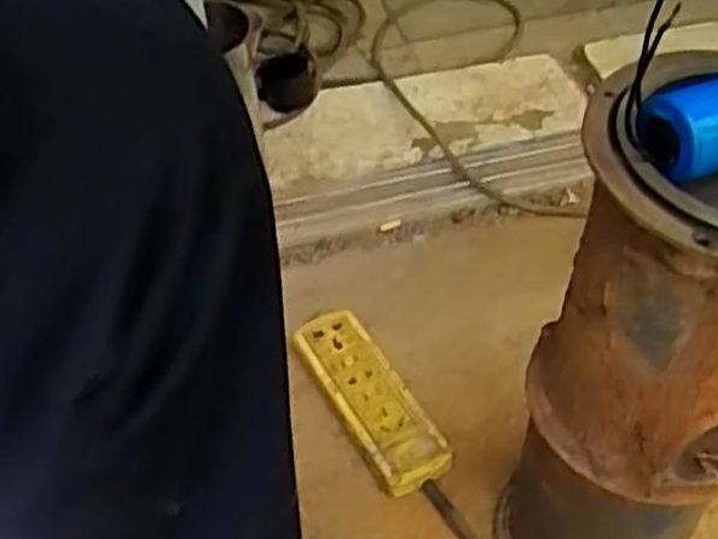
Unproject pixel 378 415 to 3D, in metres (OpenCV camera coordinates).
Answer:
(0.016, 0.115, 0.723)

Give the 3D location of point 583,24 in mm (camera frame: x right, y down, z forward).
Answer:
(269, -293, 1089)

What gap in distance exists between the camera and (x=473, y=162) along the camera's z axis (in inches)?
38.73

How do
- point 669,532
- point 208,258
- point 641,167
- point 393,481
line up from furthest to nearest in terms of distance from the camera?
1. point 393,481
2. point 669,532
3. point 641,167
4. point 208,258

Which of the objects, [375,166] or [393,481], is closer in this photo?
[393,481]

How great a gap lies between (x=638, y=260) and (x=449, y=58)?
28.90 inches

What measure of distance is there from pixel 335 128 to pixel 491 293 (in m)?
0.30

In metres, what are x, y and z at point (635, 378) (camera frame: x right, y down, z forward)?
(0.140, 0.055, 0.456)

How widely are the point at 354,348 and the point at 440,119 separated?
37.2 centimetres

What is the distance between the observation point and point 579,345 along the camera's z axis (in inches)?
18.76

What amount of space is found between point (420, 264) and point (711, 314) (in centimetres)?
51.4

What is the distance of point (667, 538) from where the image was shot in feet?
1.81

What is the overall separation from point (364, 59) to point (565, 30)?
0.813 feet

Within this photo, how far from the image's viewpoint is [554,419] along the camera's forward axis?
20.34 inches

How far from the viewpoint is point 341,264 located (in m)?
0.92

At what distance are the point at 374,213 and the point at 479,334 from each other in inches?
8.24

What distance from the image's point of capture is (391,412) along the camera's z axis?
28.51 inches

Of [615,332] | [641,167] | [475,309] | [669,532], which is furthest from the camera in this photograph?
[475,309]

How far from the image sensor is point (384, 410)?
2.376ft

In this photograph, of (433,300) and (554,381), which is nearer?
(554,381)

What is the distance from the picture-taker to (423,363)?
0.79 m

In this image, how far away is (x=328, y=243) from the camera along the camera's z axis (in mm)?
936

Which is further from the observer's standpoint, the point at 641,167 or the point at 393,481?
the point at 393,481
